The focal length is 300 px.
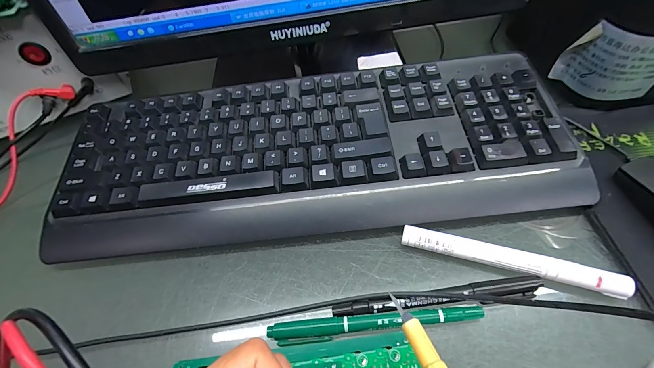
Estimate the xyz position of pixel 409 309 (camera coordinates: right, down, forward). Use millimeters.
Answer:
(55, 83, 198)

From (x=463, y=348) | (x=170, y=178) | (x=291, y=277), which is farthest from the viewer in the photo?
(x=170, y=178)

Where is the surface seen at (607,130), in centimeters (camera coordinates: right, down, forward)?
(25.8, -4.9, 27.6)

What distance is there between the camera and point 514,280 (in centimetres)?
20.5

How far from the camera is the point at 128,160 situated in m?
0.264

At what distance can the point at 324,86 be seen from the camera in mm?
285

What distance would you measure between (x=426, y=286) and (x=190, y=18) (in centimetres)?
30.4

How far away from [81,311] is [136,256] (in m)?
0.056

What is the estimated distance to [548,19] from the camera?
12.13 inches

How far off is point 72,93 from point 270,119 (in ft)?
0.796

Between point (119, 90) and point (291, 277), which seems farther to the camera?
point (119, 90)

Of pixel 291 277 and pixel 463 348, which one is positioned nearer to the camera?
pixel 463 348

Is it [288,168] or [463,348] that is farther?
[288,168]

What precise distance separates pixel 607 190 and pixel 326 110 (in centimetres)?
23.8

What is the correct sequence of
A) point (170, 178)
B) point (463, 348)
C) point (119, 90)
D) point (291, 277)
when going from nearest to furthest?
1. point (463, 348)
2. point (291, 277)
3. point (170, 178)
4. point (119, 90)

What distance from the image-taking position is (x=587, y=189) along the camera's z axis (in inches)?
9.09

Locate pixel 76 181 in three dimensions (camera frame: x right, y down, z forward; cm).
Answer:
(-21.6, -0.2, 25.9)

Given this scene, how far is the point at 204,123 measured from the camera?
27.8 centimetres

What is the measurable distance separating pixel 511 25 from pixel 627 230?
270 mm

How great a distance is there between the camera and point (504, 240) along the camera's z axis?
0.229 metres

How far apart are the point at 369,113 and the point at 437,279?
14.5 cm

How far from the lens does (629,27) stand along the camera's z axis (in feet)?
0.773

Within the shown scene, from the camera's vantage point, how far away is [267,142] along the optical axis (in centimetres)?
26.0
